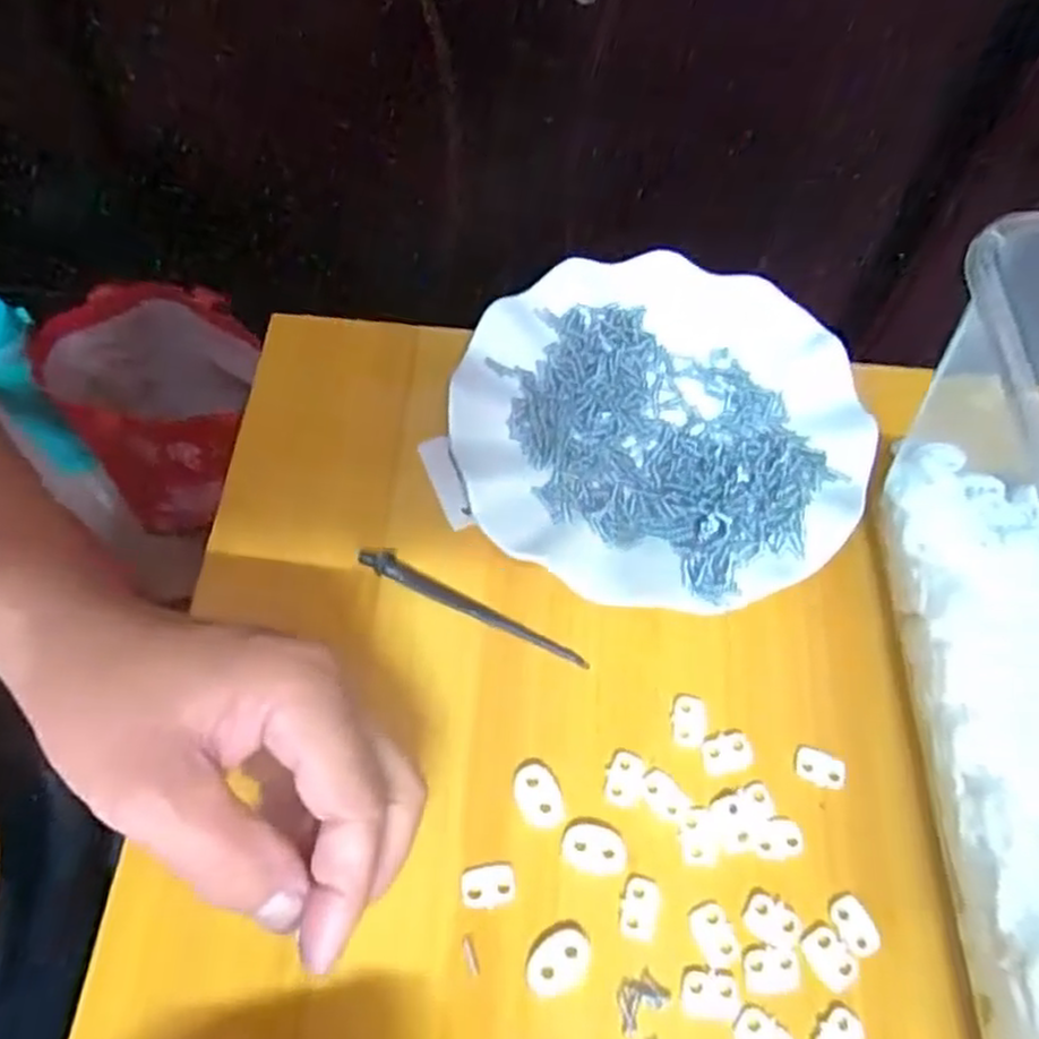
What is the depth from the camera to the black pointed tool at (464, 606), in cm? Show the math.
Edge pixels: (360, 551), (589, 665)
Real size across the line of sight ≈ 10.6 cm
Apparent size = √((589 - 360)² + (665 - 551)²) = 256 px
Focal length ≈ 830 px
Distance = focal length × real size / apparent size = 830 × 10.6 / 256 = 34.4 cm
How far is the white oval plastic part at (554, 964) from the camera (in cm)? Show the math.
Edge pixels: (559, 925), (559, 995)
Real size across the line of sight ≈ 2.4 cm
Apparent size = 995 - 925 = 70 px
Distance = focal length × real size / apparent size = 830 × 2.4 / 70 = 28.5 cm
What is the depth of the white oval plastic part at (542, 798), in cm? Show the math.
Edge pixels: (527, 760), (548, 829)
Real size across the line of sight ≈ 2.7 cm
Apparent size = √((548 - 527)² + (829 - 760)²) = 72 px
Distance = focal length × real size / apparent size = 830 × 2.7 / 72 = 31.1 cm
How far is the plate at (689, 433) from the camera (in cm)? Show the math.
Edge pixels: (448, 433), (877, 433)
Real size across the line of sight ≈ 19.2 cm
Apparent size = 877 - 448 = 429 px
Distance = focal length × real size / apparent size = 830 × 19.2 / 429 = 37.1 cm
